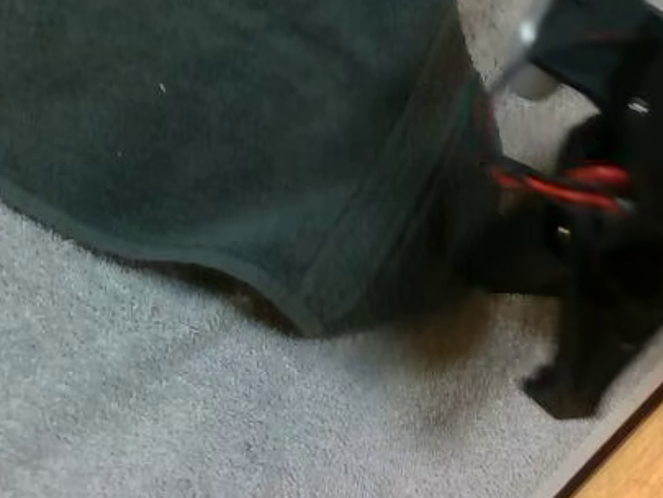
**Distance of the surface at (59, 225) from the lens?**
35.4 cm.

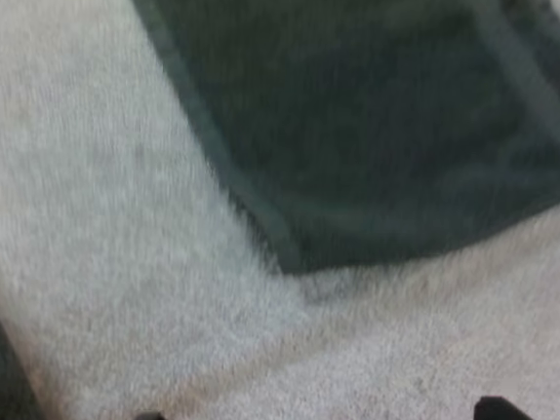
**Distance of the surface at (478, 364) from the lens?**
30.1 cm.

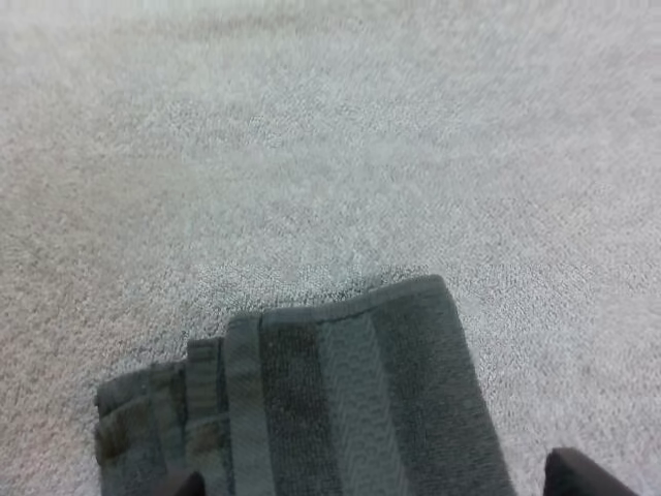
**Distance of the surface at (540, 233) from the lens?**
34.8 cm.

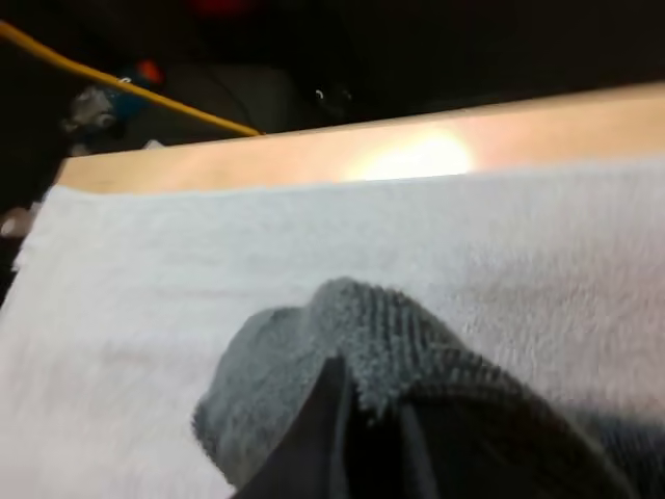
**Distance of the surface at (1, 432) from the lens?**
40.0 cm.

